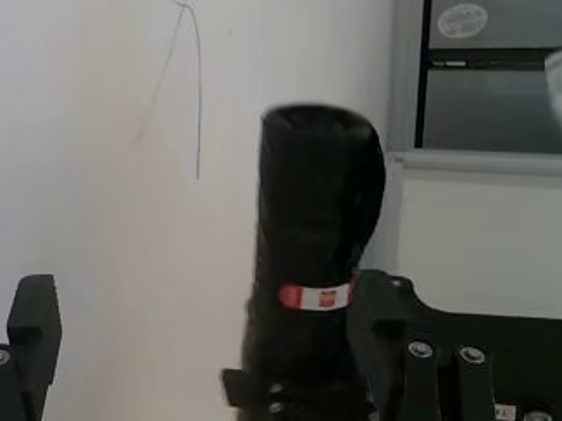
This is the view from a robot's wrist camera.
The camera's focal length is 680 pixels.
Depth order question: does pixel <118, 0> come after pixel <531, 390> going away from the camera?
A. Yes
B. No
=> A
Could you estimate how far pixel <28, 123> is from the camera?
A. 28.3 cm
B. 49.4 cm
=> A
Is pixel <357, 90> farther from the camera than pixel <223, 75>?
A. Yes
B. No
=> A
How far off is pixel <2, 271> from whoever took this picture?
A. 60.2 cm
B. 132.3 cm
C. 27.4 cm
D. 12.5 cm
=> C
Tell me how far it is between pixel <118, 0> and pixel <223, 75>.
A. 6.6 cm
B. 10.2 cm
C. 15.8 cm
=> C
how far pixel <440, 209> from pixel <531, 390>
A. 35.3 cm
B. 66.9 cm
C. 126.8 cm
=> B
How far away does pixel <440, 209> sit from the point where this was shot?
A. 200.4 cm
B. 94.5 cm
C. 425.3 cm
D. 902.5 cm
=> B
